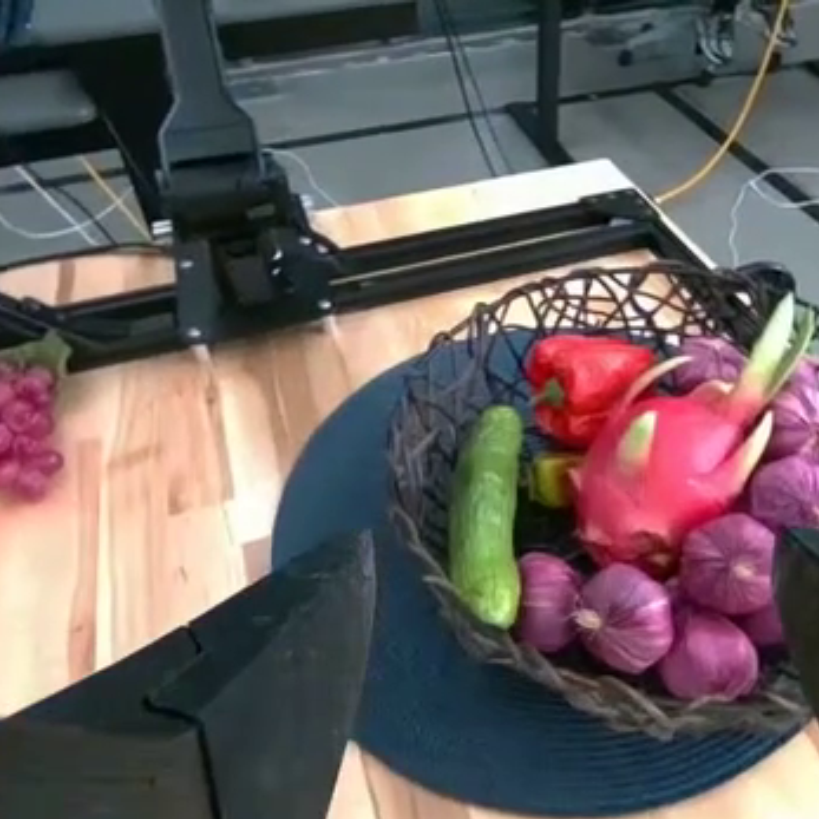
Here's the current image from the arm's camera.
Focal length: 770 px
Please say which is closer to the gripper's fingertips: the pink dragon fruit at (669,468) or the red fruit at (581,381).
The pink dragon fruit.
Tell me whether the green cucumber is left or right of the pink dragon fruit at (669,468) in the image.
Left.
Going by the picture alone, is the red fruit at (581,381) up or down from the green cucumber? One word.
Up.
